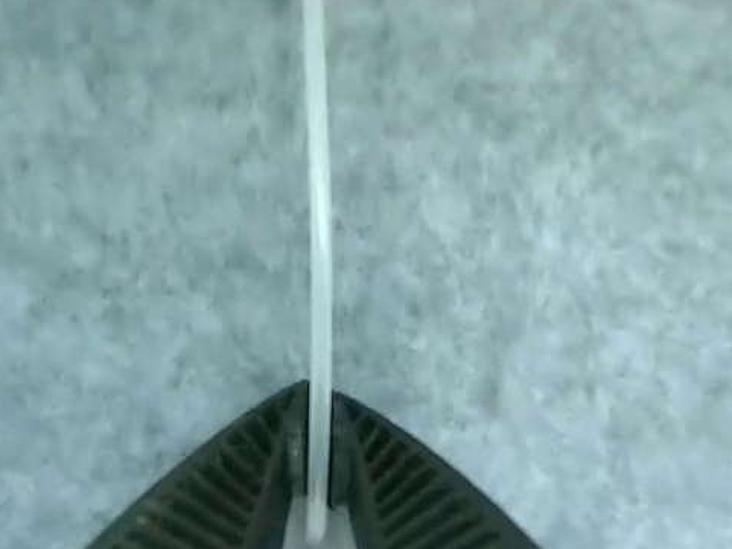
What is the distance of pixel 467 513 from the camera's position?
0.095 m

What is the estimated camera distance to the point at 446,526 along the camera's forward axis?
0.307 feet

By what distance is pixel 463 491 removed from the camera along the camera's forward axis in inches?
3.94

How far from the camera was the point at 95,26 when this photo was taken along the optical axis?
0.129m

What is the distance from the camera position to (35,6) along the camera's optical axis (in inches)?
5.00

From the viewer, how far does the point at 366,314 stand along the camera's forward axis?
139 mm

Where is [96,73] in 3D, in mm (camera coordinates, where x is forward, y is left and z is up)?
(130, 50, 37)

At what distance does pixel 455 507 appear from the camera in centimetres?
9.7

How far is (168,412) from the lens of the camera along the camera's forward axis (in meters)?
0.135

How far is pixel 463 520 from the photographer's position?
9.4 centimetres
